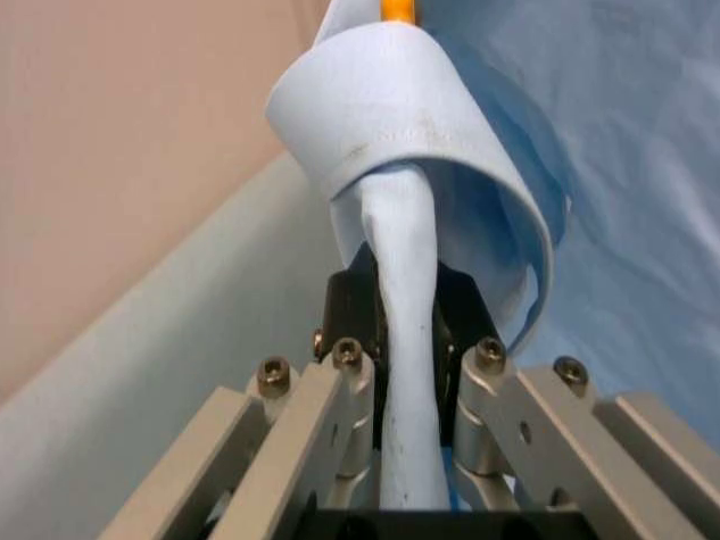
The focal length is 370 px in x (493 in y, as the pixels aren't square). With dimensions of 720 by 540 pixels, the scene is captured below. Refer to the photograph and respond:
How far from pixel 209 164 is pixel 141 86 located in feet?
0.436

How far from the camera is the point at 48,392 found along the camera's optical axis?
40.2 centimetres

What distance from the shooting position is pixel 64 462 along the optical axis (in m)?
0.368

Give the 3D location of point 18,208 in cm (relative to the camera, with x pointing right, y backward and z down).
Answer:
(-37.6, -40.0, -5.1)

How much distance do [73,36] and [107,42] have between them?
0.037 meters

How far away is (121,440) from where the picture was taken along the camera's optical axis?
0.398 m

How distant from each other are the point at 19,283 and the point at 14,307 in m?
0.020

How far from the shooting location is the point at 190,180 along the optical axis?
569mm

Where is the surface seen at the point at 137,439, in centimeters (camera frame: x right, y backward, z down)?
(-25.0, -40.8, 14.3)

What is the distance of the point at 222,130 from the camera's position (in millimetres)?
618

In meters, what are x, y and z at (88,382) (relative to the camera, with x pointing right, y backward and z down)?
(-0.312, -0.416, 0.097)

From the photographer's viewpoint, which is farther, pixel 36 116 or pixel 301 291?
pixel 301 291

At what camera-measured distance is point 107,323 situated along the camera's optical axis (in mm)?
466

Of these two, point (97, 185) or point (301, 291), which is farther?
point (301, 291)

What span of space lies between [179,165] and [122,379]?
0.804 ft

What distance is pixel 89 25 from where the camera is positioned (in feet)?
1.406

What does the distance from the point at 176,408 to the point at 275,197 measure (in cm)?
30.7

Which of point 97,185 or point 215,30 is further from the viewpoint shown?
point 215,30

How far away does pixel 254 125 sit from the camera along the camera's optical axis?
0.685 metres

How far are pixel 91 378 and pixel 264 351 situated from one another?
0.713ft

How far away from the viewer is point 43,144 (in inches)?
16.13
